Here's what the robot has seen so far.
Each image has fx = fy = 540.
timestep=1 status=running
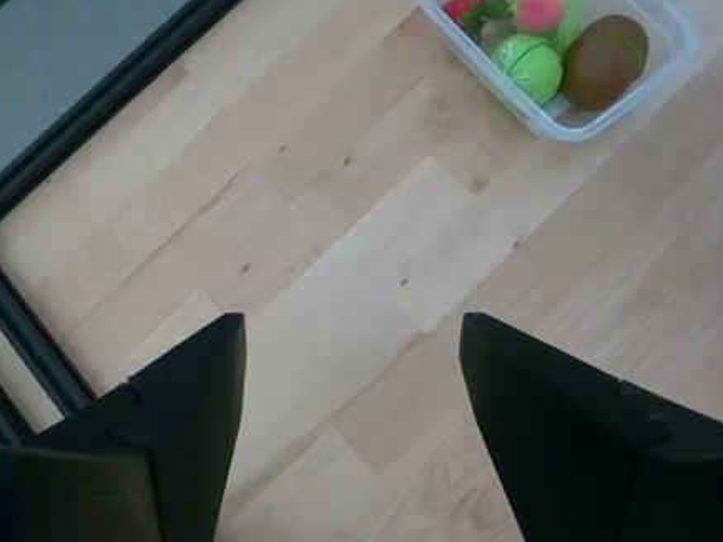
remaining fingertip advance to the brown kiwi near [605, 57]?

278 millimeters along the approach axis.

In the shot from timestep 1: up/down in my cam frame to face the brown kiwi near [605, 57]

Up from the camera's view.

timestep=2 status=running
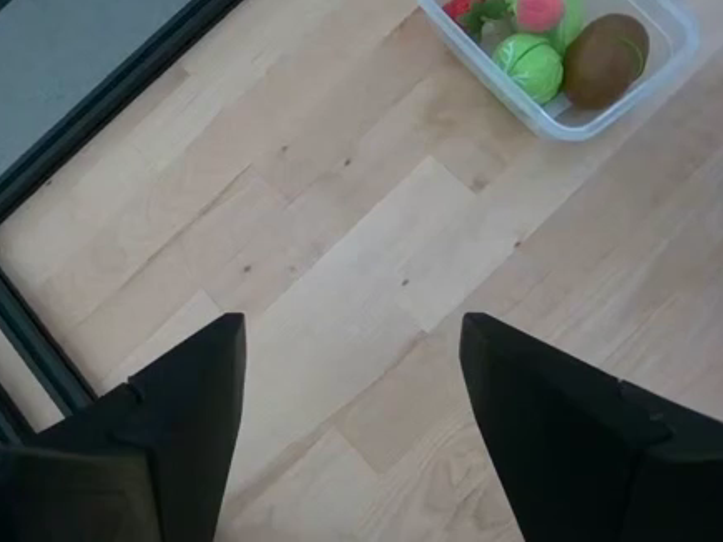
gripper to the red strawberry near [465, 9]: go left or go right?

right

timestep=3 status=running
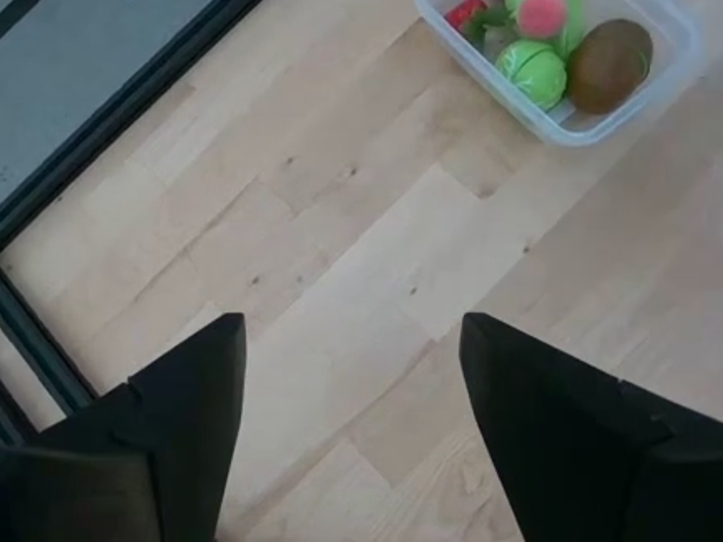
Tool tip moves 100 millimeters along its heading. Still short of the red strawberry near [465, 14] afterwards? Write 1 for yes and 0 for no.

1

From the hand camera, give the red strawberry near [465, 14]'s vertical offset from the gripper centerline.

I'd say 83 millimeters up.

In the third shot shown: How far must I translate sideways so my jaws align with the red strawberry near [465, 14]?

About 106 millimeters to the right.

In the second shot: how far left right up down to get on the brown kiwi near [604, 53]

184 millimeters to the right and 56 millimeters up to line up with the brown kiwi near [604, 53].

